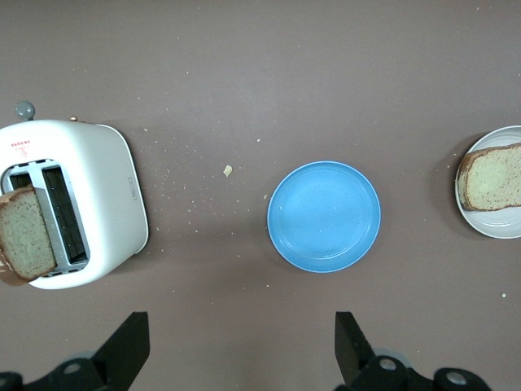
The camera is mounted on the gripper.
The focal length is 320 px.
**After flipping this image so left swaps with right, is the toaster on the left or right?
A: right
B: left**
A

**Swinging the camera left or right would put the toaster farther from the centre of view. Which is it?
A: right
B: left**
A

